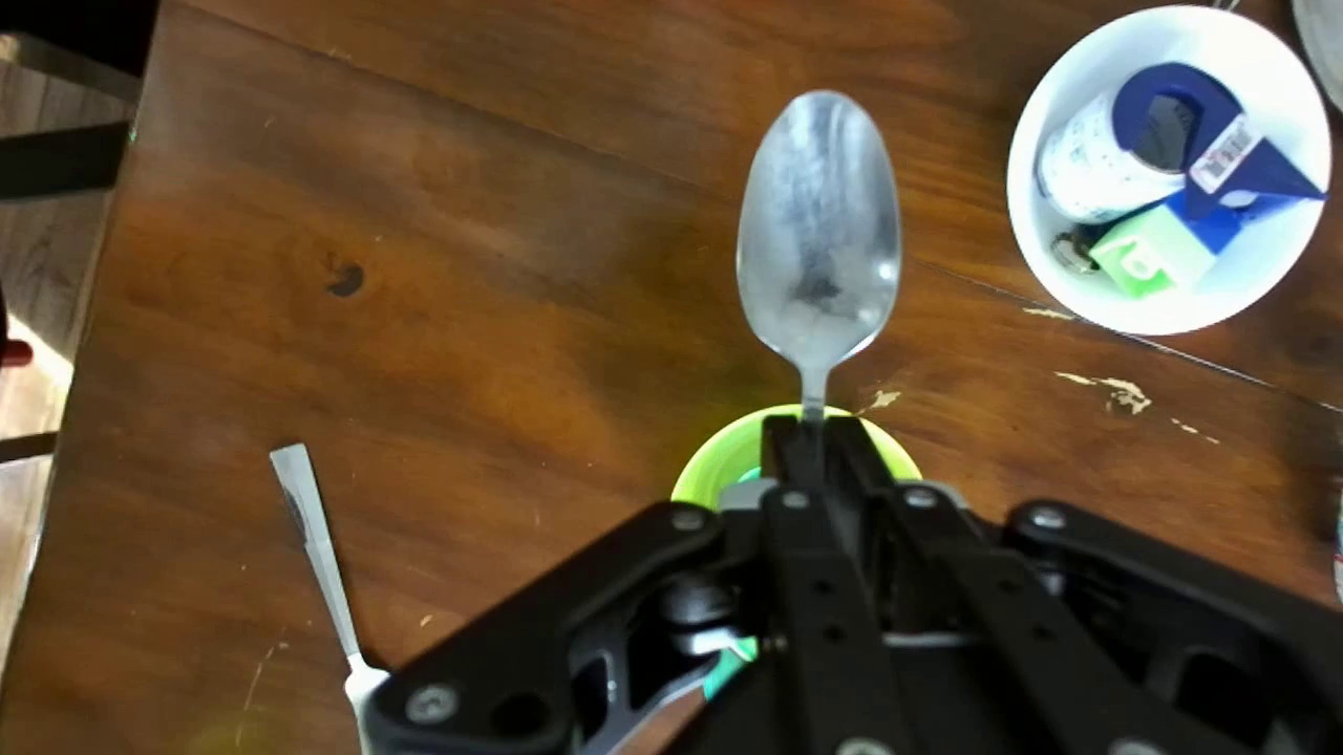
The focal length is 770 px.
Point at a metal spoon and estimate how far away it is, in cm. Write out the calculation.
Location: (818, 221)
Endpoints: (736, 254), (900, 254)
Apparent size = 900 - 736 = 164 px
Actual size ~ 3.8 cm
Distance = focal length * actual size / apparent size = 770 * 3.8 / 164 = 17.8 cm
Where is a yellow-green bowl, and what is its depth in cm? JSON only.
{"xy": [713, 462], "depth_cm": 34.0}
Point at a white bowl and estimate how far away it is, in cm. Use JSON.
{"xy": [1034, 189], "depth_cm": 34.6}
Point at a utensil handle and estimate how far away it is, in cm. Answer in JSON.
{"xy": [320, 557], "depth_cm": 39.1}
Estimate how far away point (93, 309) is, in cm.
37.7
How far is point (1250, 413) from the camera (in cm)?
37.9
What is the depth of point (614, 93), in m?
0.360
